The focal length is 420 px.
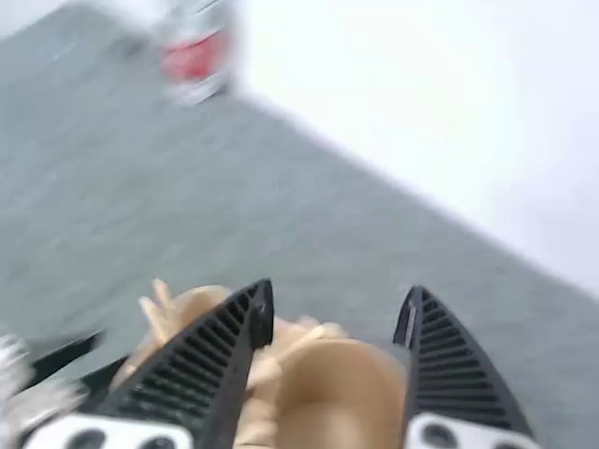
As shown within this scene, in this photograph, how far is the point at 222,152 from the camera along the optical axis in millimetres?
554

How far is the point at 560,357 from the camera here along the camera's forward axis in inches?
16.31

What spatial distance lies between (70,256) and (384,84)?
386mm

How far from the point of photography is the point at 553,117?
403 millimetres

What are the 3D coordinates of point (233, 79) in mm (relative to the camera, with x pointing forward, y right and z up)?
(613, -88, 203)

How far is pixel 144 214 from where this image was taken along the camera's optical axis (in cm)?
48.8

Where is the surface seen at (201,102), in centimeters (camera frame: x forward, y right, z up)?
(60.7, -13.3, 16.9)

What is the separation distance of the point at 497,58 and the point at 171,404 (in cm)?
42.3

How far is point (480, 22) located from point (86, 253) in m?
0.448

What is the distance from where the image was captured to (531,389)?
39.4 centimetres

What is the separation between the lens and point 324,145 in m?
0.573

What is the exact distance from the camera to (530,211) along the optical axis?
47.9 cm

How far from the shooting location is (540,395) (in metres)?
0.391

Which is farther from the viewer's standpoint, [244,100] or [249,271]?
[244,100]

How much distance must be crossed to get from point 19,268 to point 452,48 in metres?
0.485

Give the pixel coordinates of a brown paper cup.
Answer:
(328,394)

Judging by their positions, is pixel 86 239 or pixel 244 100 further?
pixel 244 100
